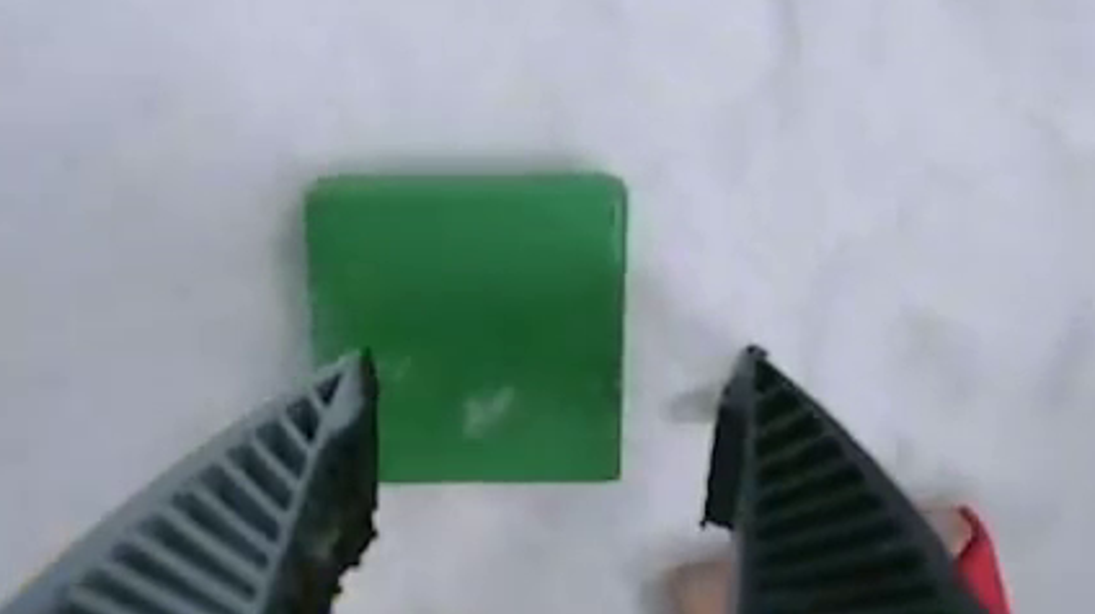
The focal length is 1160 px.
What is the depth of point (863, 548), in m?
0.096
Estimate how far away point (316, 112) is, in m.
0.138
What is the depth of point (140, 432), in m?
0.147
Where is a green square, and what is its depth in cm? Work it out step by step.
Position in the image: (468, 323)
Endpoints: (308, 326), (623, 326)
Size in the image = 623 - 308 = 315 px
Actual size ≈ 3.7 cm
Depth = focal length * actual size / size in the image = 1160 * 3.7 / 315 = 13.6 cm
